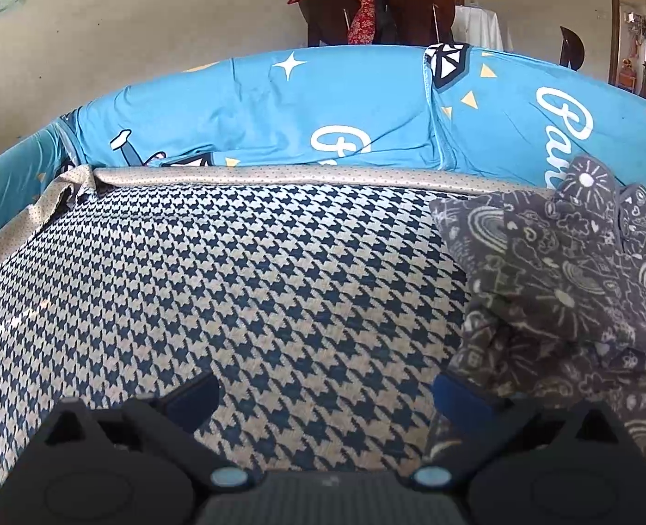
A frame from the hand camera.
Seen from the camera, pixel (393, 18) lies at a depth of 46.6 inches.
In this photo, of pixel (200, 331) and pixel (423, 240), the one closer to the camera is pixel (200, 331).
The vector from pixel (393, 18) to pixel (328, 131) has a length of 47.0 inches.
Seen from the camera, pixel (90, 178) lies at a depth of 19.9 inches.
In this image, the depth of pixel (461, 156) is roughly 15.2 inches.
